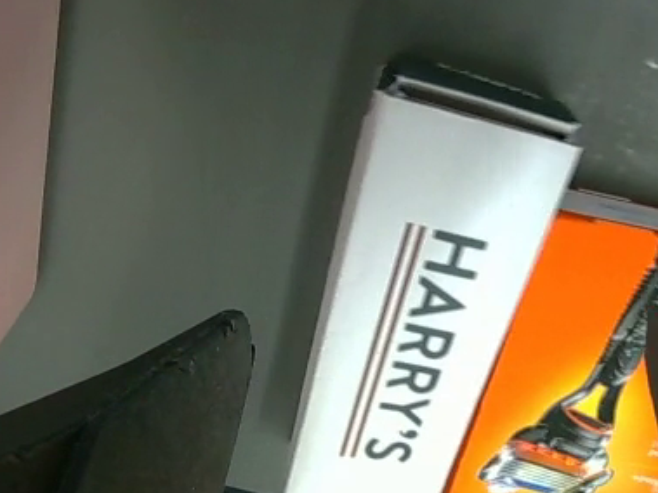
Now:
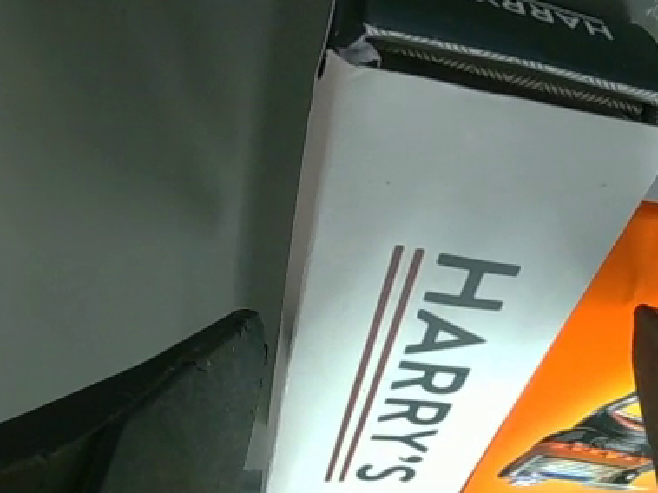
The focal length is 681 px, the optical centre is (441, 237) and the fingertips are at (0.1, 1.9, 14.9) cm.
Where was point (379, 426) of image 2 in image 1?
[386, 392]
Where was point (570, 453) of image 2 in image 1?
[535, 457]
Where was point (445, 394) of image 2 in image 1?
[436, 360]
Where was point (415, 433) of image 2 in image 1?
[413, 402]
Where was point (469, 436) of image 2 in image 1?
[453, 411]
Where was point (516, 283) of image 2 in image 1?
[485, 257]
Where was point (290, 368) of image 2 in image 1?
[327, 328]
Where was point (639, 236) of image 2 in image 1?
[565, 235]
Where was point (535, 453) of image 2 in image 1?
[507, 453]
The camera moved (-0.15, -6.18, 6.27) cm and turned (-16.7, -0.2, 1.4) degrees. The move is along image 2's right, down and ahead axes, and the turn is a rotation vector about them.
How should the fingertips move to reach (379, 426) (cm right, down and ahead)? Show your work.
Match in image 1: (386, 392)
Lens distortion: small
With the camera's turn undone = (386, 392) rotated by (16.7, 0.2, -1.4) degrees = (391, 192)
Disparity in y = 192 - 426 = -234 px
Pixels from centre = 192 - 237 = -45 px
Depth = (focal length * move down - pixels from centre * move ahead) / disparity = (681 * (-6.18) - (-45) * 6.27) / (-234) = (-4208.58 - (-282.15)) / (-234) = -3926.43 / (-234) = 16.8 cm
Right of the camera = (x - centre x) * depth / focal length = (379 - 441) * 16.8 / 681 = -1.5 cm
Down from the camera = (y - centre y) * depth / focal length = (426 - 237) * 16.8 / 681 = 4.7 cm
From the fingertips = (right, down, depth) - fingertips = (-1.5, 4.7, 16.8) - (0.1, 1.9, 14.9) = (-1.6, 2.8, 1.9) cm
Would the fingertips close on that exact spot? no
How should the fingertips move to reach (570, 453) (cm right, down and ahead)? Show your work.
Match in image 1: (535, 457)
Lens distortion: small
With the camera's turn undone = (535, 457) rotated by (16.7, 0.2, -1.4) degrees = (536, 249)
Disparity in y = 249 - 453 = -204 px
Pixels from centre = 249 - 237 = 12 px
Depth = (focal length * move down - pixels from centre * move ahead) / disparity = (681 * (-6.18) - 12 * 6.27) / (-204) = (-4208.58 - 75.24) / (-204) = -4283.82 / (-204) = 21.0 cm
Right of the camera = (x - centre x) * depth / focal length = (570 - 441) * 21.0 / 681 = 4.0 cm
Down from the camera = (y - centre y) * depth / focal length = (453 - 237) * 21.0 / 681 = 6.7 cm
From the fingertips = (right, down, depth) - fingertips = (4.0, 6.7, 21.0) - (0.1, 1.9, 14.9) = (3.9, 4.8, 6.1) cm
Would the fingertips close on that exact spot? no
